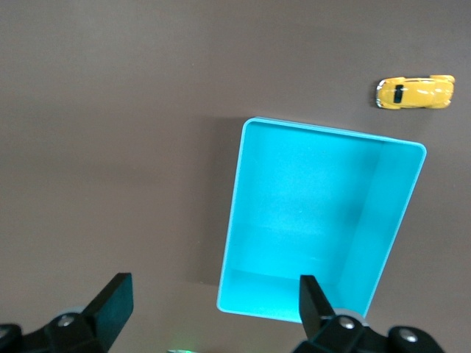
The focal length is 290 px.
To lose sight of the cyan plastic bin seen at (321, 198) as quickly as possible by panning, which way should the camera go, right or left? left
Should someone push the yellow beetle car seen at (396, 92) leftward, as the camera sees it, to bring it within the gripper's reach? yes
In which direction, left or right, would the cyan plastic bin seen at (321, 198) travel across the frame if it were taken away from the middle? right
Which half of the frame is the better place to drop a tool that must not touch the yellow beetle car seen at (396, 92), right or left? left
